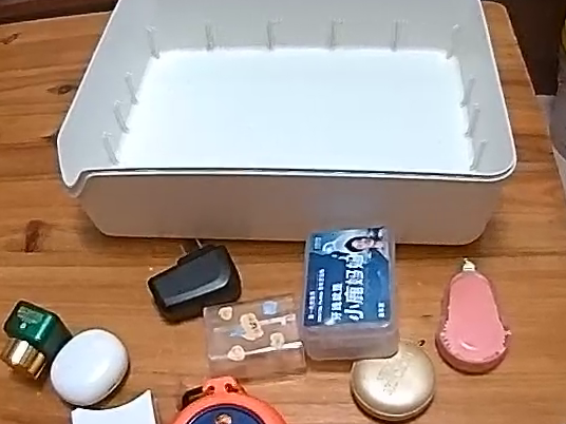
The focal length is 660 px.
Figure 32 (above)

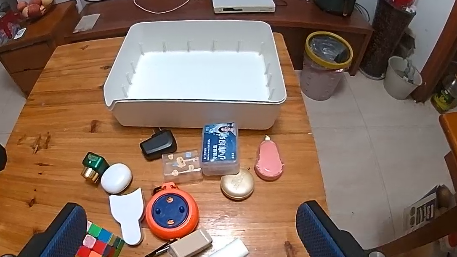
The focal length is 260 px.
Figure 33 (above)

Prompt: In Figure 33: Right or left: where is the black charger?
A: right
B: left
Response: B

